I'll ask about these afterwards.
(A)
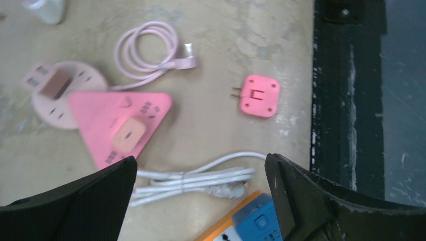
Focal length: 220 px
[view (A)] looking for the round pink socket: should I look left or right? Left
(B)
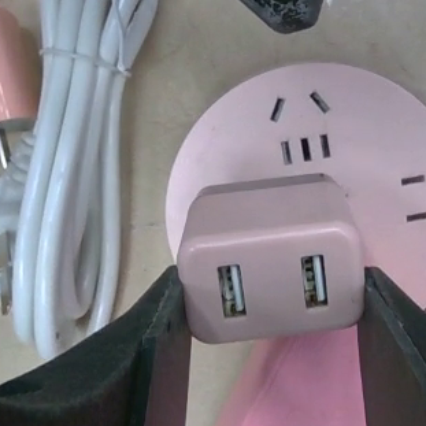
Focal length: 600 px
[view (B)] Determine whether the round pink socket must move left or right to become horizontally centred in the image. Left
